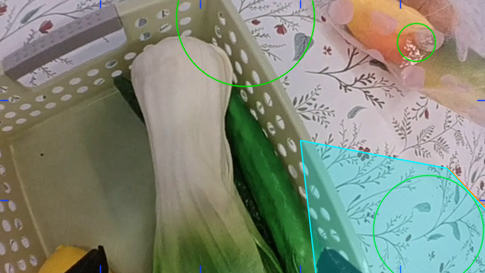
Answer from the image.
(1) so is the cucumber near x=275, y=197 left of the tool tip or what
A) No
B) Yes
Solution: A
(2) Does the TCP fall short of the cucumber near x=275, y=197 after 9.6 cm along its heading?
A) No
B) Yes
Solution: A
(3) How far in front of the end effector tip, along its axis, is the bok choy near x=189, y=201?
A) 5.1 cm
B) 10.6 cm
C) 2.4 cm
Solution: A
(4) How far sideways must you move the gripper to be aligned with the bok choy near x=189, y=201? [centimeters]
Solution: left 1.2 cm
